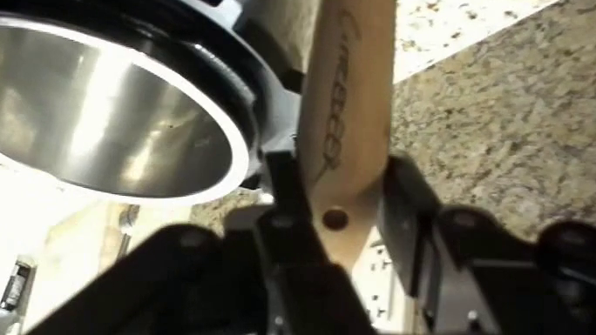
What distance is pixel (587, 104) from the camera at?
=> Seen from the camera, pixel (587, 104) lies at a depth of 445mm.
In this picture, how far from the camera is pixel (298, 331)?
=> Seen from the camera, pixel (298, 331) lies at a depth of 91mm.
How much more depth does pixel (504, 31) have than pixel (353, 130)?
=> Along the depth axis, pixel (504, 31) lies beyond pixel (353, 130) by 389mm.
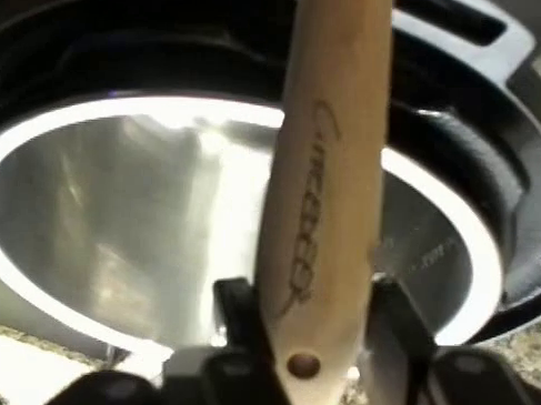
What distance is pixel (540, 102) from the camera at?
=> Seen from the camera, pixel (540, 102) lies at a depth of 250mm.
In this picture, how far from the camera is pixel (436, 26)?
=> Seen from the camera, pixel (436, 26) lies at a depth of 222mm.
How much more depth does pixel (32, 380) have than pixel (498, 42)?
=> Along the depth axis, pixel (32, 380) lies beyond pixel (498, 42) by 869mm.
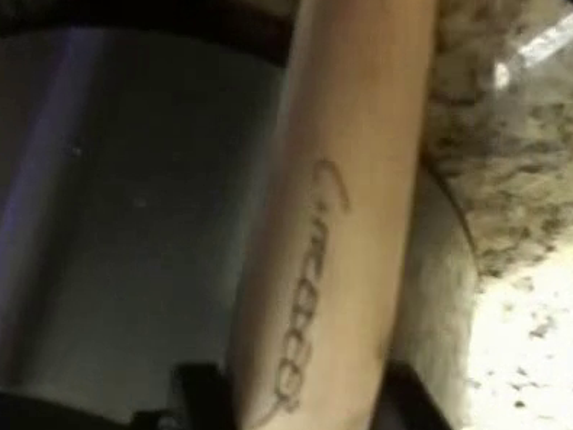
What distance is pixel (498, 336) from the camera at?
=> Seen from the camera, pixel (498, 336) lies at a depth of 483mm.
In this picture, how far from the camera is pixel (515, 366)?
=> Seen from the camera, pixel (515, 366) lies at a depth of 496mm.
